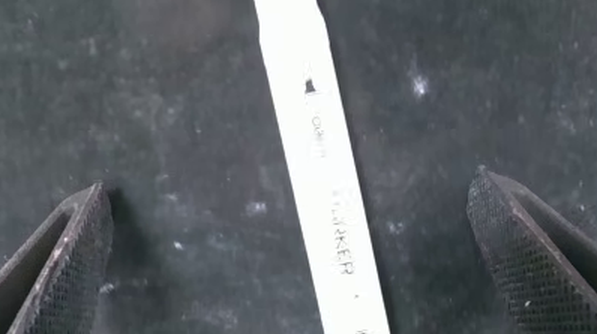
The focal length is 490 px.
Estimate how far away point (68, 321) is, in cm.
9.3
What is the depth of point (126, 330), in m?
0.13
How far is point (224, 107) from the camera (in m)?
0.13
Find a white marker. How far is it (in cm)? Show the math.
Pixel: (294, 41)
Edges: (297, 211), (360, 198)
Apparent size = √((360 - 297)² + (211 - 198)²) = 64 px
Physical size ≈ 1.7 cm
Distance from the camera = focal length · physical size / apparent size = 490 · 1.7 / 64 = 13.0 cm
